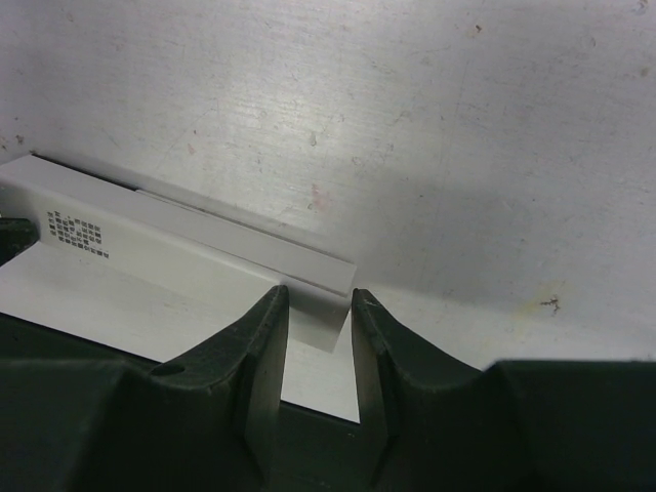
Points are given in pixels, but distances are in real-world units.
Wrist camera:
> dist the spot at pixel [69, 426] to the spot at pixel [572, 156]? Reply in plain English.
Straight-line distance, the spot at pixel [69, 426] to the spot at pixel [572, 156]: 148 mm.
> Next, the distance between the spot at pixel [407, 23] and the spot at pixel [305, 154]. Use a full sentence.
The actual distance between the spot at pixel [407, 23] and the spot at pixel [305, 154] is close to 55 mm.
> The spot at pixel [407, 23] is it farther from camera than the spot at pixel [305, 154]?
No
> In this picture, how far from the camera is the spot at pixel [487, 150]? Use a full sentence.
The image puts the spot at pixel [487, 150] at a depth of 135 mm.
